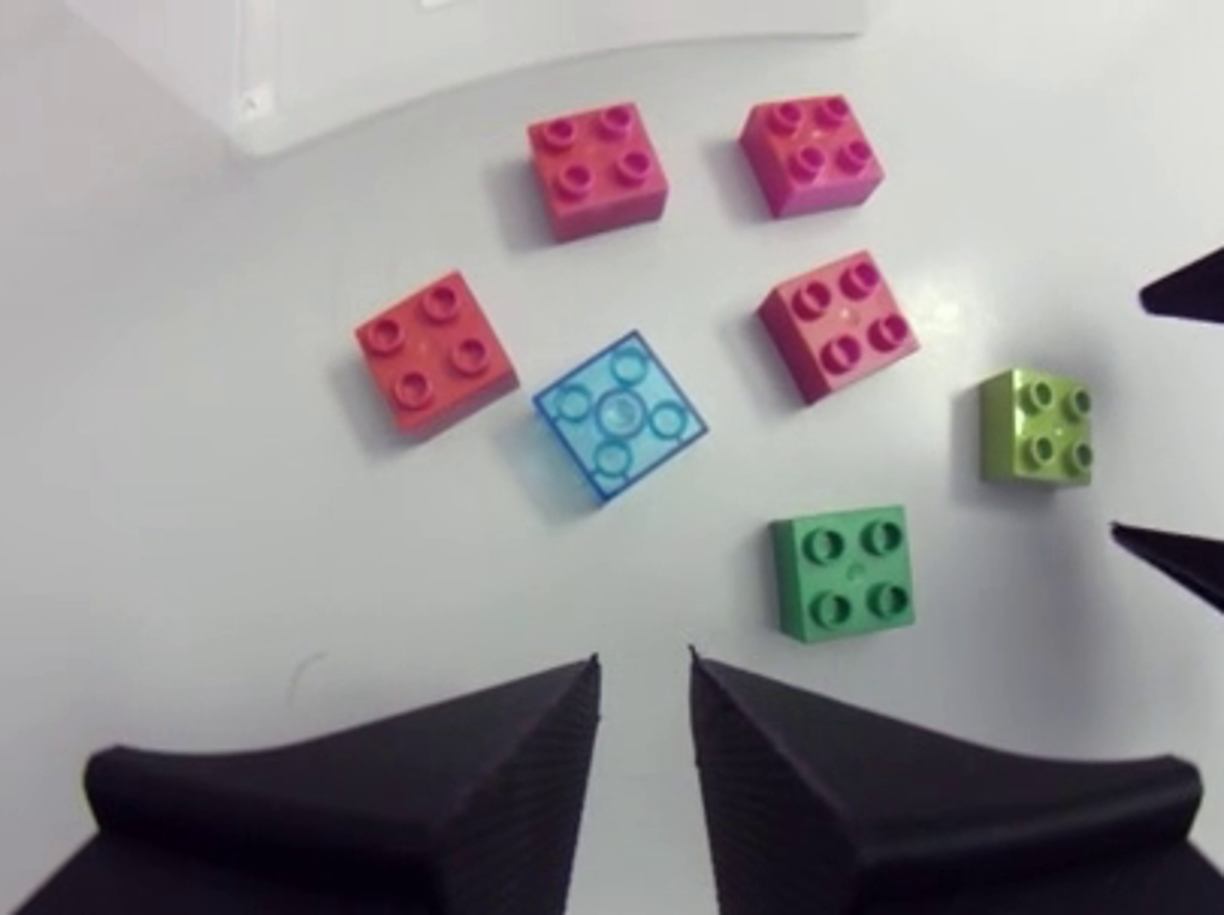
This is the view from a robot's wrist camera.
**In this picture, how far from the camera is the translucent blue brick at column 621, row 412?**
166 mm

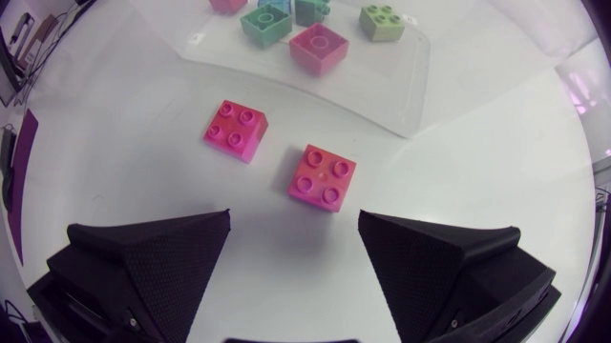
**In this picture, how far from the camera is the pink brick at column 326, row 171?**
124 mm

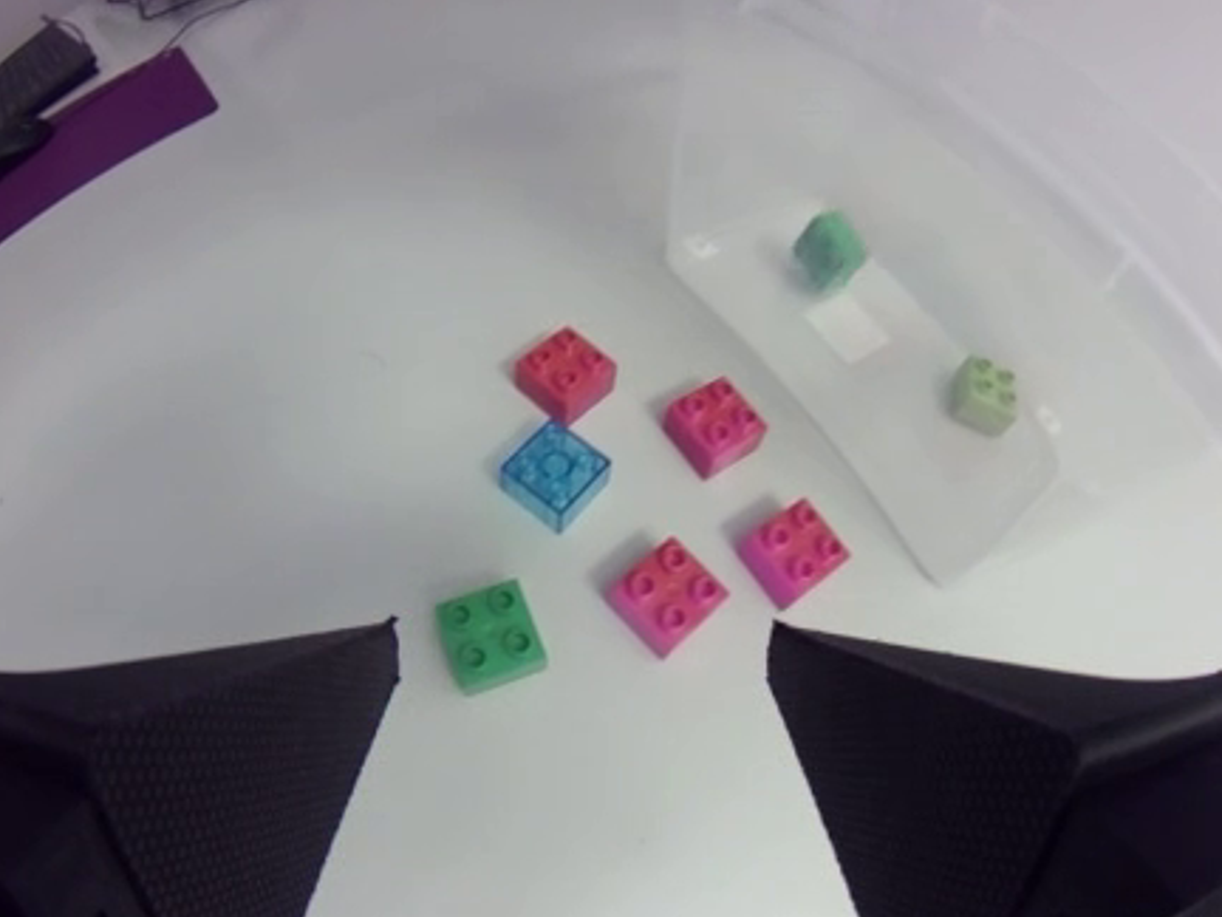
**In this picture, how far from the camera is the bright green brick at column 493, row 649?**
213 mm

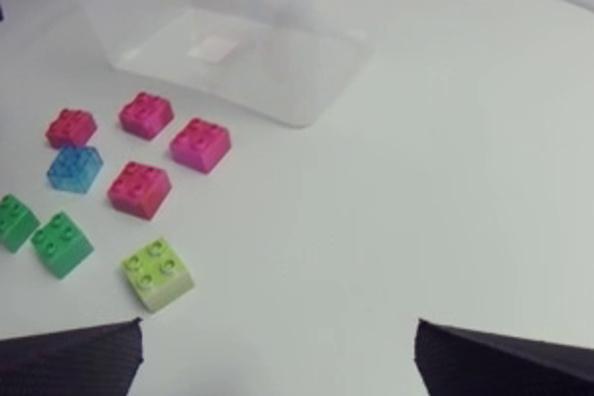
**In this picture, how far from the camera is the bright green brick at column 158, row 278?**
246 mm

